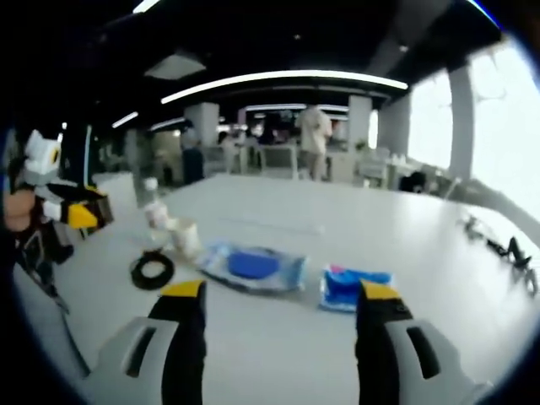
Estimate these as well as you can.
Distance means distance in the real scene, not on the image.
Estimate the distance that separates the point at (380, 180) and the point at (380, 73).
I get 259 cm.
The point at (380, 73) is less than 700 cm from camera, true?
yes
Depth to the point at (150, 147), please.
I'd estimate 395 cm.
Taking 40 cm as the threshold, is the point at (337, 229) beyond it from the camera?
yes
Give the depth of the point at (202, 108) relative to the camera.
Maybe 451 cm.
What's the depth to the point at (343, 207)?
I'd estimate 68 cm.
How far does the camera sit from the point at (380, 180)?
281 cm.
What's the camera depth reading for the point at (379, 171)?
It's about 276 cm away.
